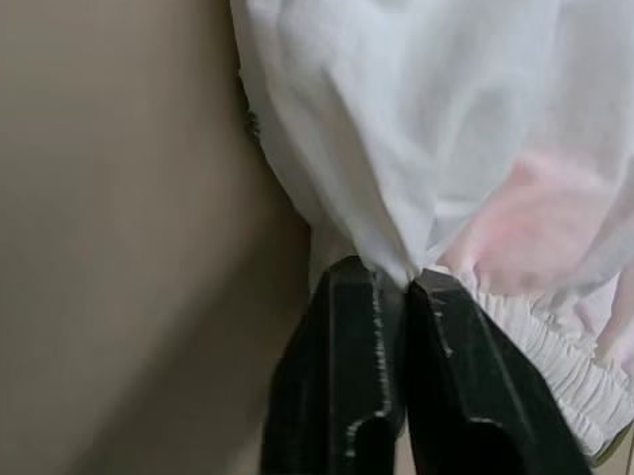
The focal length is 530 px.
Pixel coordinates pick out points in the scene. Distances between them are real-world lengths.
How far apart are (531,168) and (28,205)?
0.325 ft

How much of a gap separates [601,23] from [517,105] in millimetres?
43

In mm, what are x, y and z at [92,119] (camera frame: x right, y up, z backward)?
(-39, 21, -94)

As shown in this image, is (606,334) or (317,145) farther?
(606,334)

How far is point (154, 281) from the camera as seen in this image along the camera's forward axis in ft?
0.340

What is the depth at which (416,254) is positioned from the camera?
82mm

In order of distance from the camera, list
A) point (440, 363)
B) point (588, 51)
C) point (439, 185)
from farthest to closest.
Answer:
point (588, 51)
point (439, 185)
point (440, 363)

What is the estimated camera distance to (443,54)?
86 mm

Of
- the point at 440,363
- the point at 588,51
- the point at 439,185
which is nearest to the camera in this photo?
the point at 440,363

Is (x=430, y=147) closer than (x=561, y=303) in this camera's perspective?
Yes

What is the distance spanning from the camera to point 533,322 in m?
0.129

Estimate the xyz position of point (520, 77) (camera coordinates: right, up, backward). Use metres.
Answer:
(0.037, 0.029, -0.095)

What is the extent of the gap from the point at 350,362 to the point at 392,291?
0.019 m

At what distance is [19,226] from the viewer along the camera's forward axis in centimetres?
9.1

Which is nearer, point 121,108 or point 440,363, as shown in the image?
point 440,363

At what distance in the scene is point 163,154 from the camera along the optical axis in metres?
0.100

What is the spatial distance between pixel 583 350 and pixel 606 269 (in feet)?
0.083

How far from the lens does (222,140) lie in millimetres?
105

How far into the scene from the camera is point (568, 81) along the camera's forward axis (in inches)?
4.59

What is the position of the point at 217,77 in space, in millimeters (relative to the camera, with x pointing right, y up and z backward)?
(-19, 30, -101)

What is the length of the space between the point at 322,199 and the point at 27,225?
0.165 ft

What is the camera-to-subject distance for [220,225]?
108 mm

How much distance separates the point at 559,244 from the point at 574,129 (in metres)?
0.026
